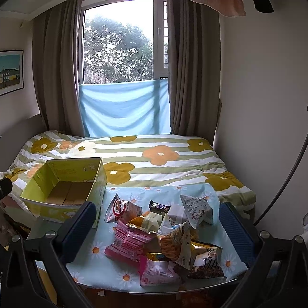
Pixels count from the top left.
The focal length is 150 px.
- Quick one: depth of the orange crisp bag near (x=175, y=244)?
A. 17.0 inches B. 10.1 inches
- B.
- From the camera's point of view, which is nearer: the flowered striped quilt near (x=156, y=156) or the grey triangular pouch near (x=198, y=208)?
A. the grey triangular pouch B. the flowered striped quilt
- A.
- does the camera sit more than 32 inches from the surface at (x=127, y=105)
A. No B. Yes
- B.
- Compare the depth of the surface at (x=135, y=189) and the surface at (x=247, y=167); which is closer to the camera?
A. the surface at (x=247, y=167) B. the surface at (x=135, y=189)
- B.
- What's the 3D distance the flowered striped quilt near (x=156, y=156) to the surface at (x=278, y=123)?
A. 34.6 inches B. 59.0 inches
- A.
- What's the depth of the surface at (x=278, y=123) in this frame?
A. 34.1 inches B. 13.7 inches C. 8.6 inches D. 21.6 inches
- D.
- What is the distance between the camera and the surface at (x=204, y=189)?
A. 181.7 inches B. 90.0 inches C. 44.6 inches D. 22.1 inches
- D.
- Can you measure the grey triangular pouch near (x=198, y=208) to the orange crisp bag near (x=175, y=244)?
A. 3.1 inches B. 6.3 inches C. 12.9 inches
- B.
